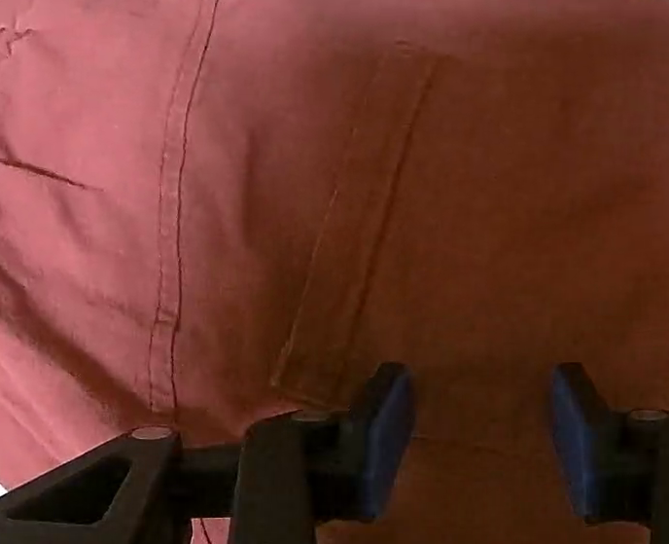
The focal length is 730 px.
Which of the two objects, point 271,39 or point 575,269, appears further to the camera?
point 271,39

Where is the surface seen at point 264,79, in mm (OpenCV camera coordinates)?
(-19, -50, 186)

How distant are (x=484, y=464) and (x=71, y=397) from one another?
0.095 meters

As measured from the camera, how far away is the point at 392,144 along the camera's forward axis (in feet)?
0.575

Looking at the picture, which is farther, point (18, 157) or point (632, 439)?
point (18, 157)

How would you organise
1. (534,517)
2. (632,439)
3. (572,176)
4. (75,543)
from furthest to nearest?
(572,176), (534,517), (632,439), (75,543)

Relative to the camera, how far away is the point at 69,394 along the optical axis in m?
0.162

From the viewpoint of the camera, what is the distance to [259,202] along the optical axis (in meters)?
0.175

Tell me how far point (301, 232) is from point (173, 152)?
0.042 meters

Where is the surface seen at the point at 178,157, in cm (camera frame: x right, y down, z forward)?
(-4.1, -2.9, 18.3)

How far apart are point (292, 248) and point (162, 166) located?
0.042m

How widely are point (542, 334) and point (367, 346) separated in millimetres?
38

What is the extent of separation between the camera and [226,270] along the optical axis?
171mm

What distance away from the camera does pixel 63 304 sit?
0.569 ft

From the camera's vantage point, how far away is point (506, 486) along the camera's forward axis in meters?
0.140

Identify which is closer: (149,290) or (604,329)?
(604,329)

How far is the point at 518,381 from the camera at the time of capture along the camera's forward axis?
0.478ft

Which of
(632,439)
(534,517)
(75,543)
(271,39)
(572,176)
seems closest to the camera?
(75,543)

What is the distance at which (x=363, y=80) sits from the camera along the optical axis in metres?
0.183

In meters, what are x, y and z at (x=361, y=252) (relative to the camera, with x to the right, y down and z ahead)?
(0.006, -0.004, 0.167)

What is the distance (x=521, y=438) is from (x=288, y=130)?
0.307 ft

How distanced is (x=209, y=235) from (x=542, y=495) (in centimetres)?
9.6

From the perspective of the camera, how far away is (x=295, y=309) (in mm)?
167
